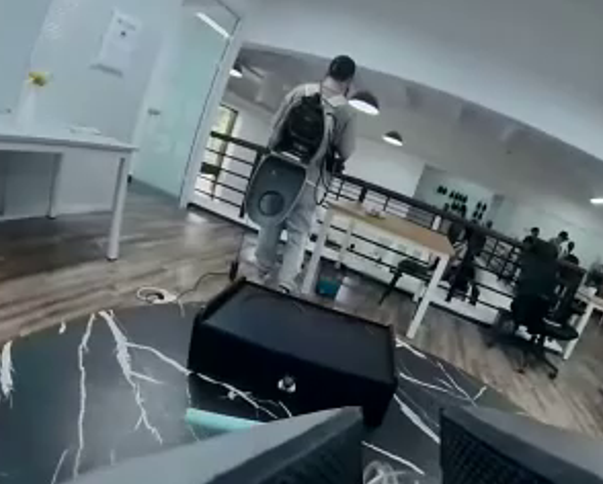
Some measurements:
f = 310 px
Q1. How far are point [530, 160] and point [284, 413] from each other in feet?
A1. Around 15.7 ft.

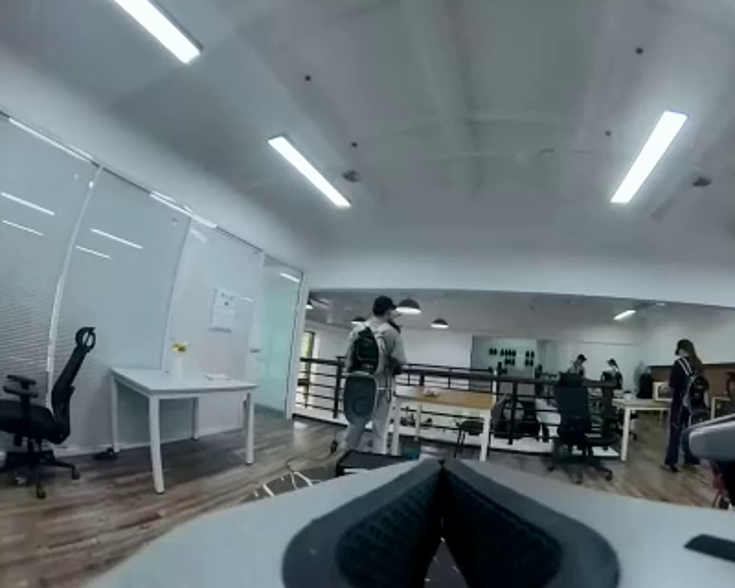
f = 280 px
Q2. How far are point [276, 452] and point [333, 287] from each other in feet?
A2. Around 8.9 ft.

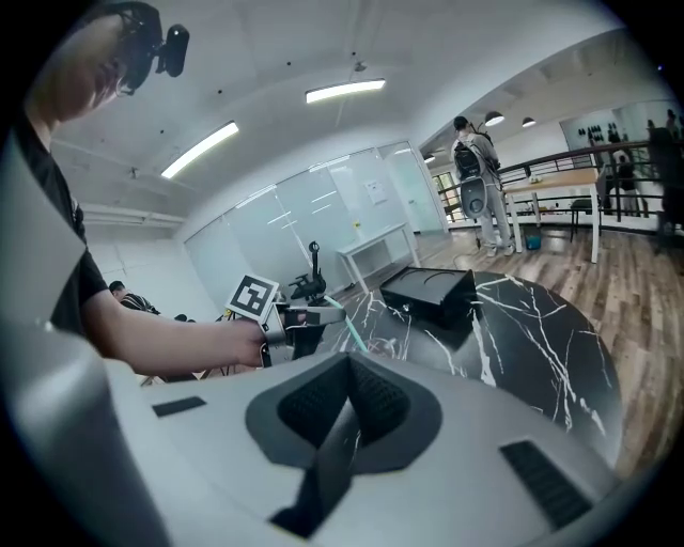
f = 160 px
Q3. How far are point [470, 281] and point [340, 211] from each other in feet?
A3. Around 9.7 ft.

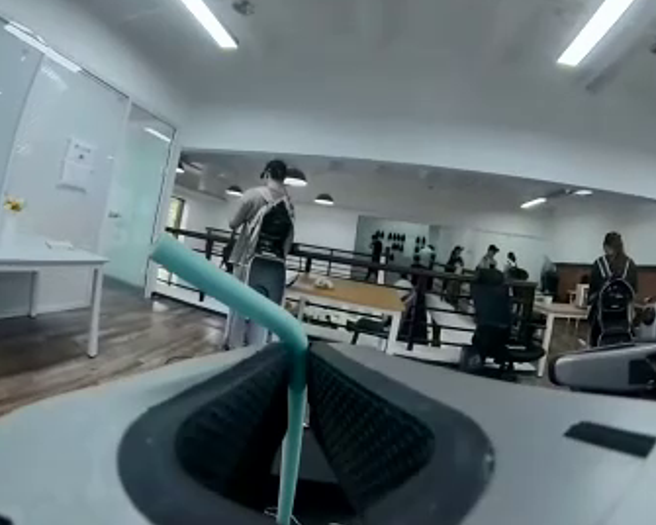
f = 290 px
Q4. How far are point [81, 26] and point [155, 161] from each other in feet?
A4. Around 6.4 ft.

